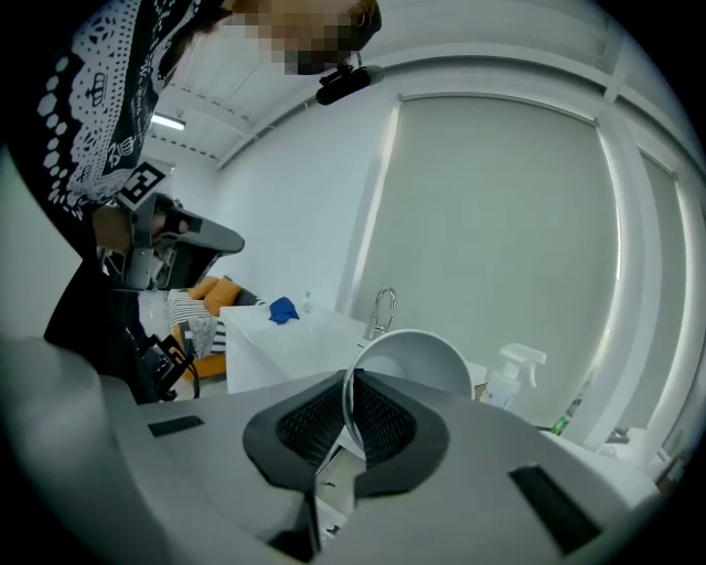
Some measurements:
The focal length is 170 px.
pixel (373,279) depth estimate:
986 millimetres
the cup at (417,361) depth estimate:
119 millimetres
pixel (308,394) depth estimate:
71 millimetres
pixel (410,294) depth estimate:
872 millimetres
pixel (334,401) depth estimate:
84 millimetres
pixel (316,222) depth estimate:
1018 millimetres
